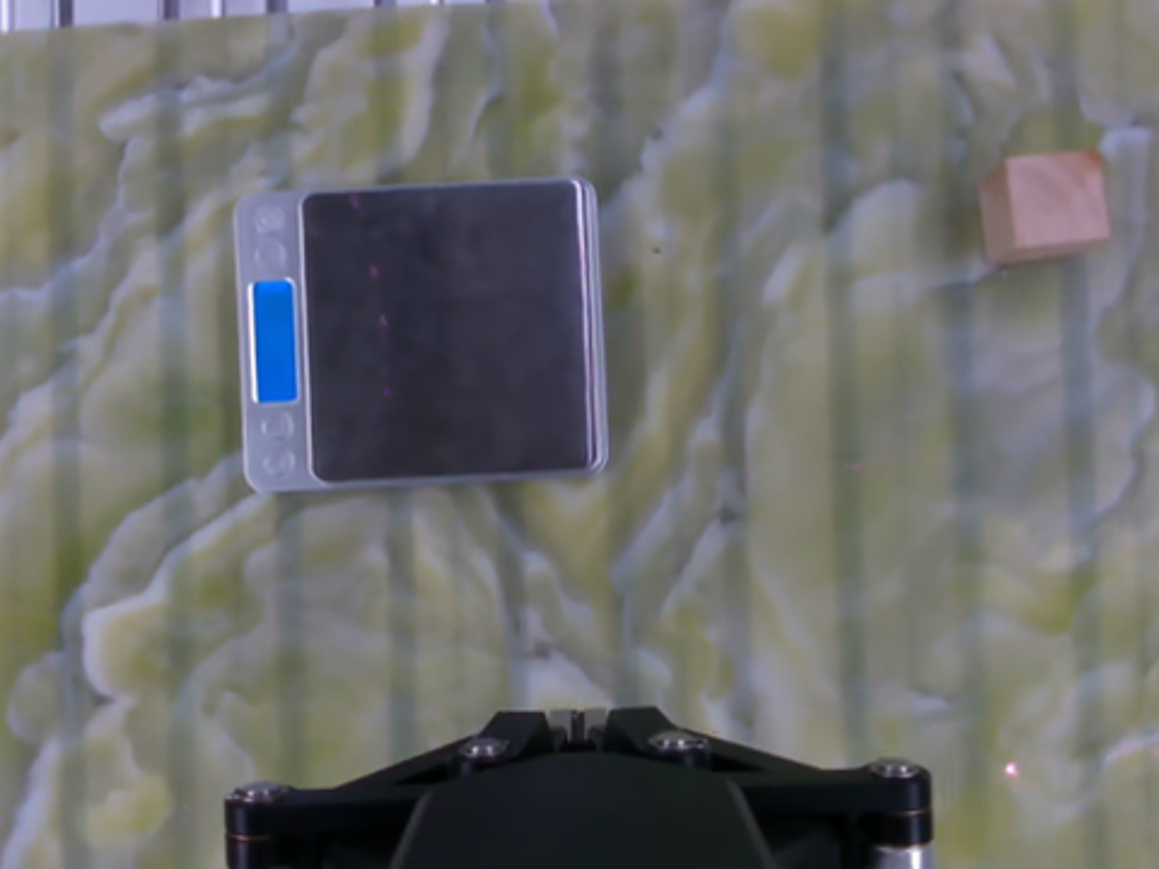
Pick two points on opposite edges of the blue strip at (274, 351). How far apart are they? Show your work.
Physical size: about 4.2 cm
Opposite edges: (274, 281), (274, 401)
Size in the image = 401 - 281 = 120 px
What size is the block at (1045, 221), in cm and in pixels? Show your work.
Physical size: about 3.3 cm
Opposite edges: (1038, 156), (1049, 257)
Size in the image = sqrt((1049 - 1038)^2 + (257 - 156)^2) = 102 px
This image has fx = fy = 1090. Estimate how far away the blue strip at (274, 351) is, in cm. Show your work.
Distance = focal length * physical size / size in the image = 1090 * 4.2 / 120 = 38.1 cm
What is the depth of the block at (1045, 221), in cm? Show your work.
Distance = focal length * physical size / size in the image = 1090 * 3.3 / 102 = 35.3 cm
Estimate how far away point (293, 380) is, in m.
0.383
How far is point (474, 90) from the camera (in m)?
0.395
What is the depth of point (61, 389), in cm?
40.0
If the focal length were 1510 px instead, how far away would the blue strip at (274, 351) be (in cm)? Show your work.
Distance = focal length * physical size / size in the image = 1510 * 4.2 / 120 = 52.9 cm
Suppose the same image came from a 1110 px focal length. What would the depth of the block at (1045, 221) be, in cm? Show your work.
Distance = focal length * physical size / size in the image = 1110 * 3.3 / 102 = 35.9 cm
